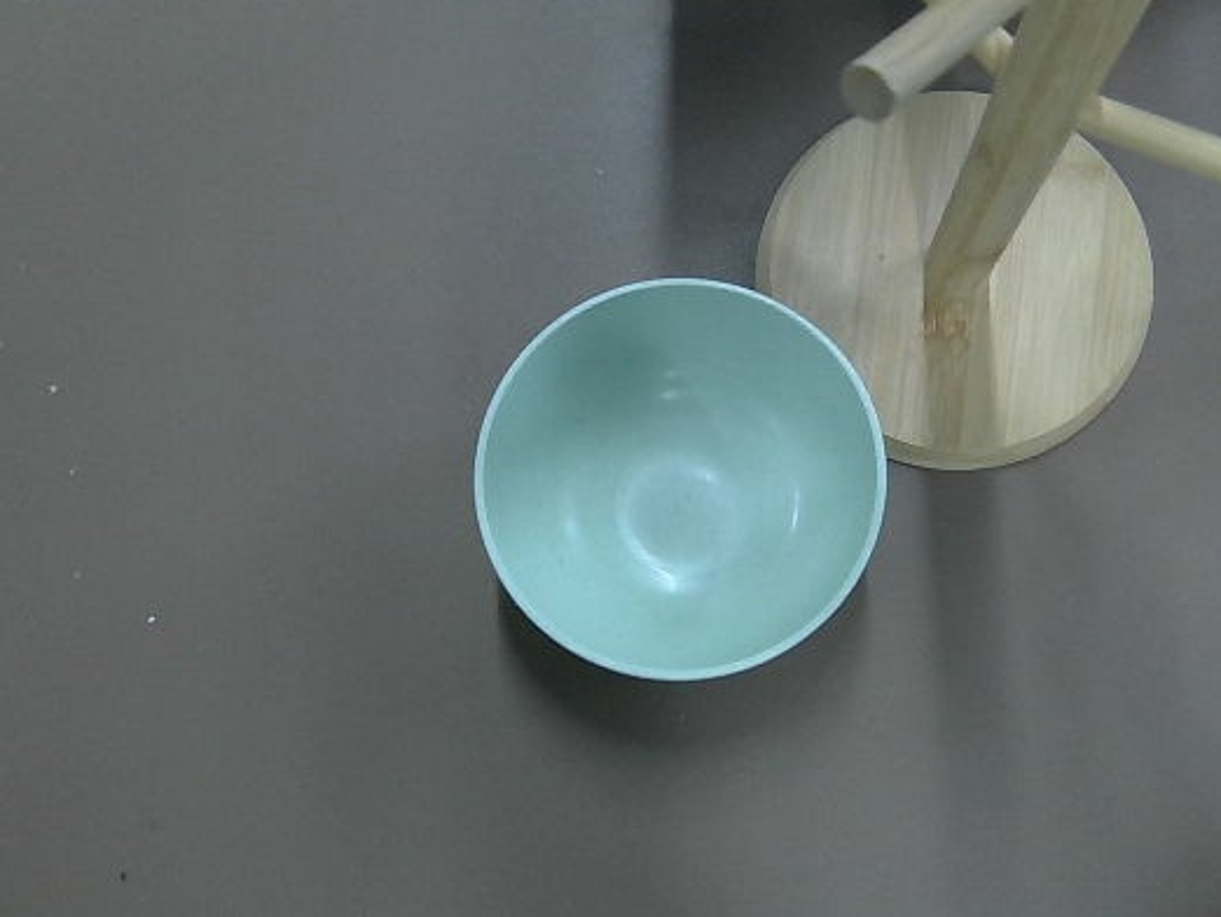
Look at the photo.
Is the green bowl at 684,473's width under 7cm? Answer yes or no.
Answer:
No
